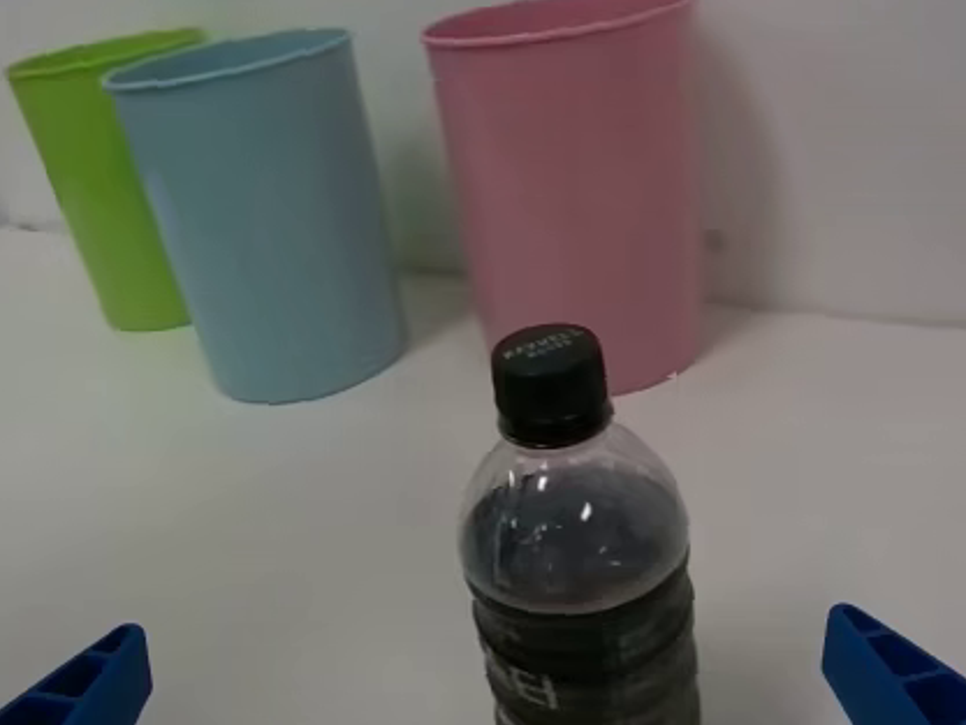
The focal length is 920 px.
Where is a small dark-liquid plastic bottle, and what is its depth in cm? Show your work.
Location: (580, 605)
Edge pixels: (470, 604), (692, 585)
Size in pixels = √((692 − 470)² + (604 − 585)²) = 223 px
Real size ≈ 6.5 cm
Depth = focal length × real size ÷ size in pixels = 920 × 6.5 ÷ 223 = 26.8 cm
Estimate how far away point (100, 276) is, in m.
0.767
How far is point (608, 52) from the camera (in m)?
0.465
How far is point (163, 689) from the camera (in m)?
0.404
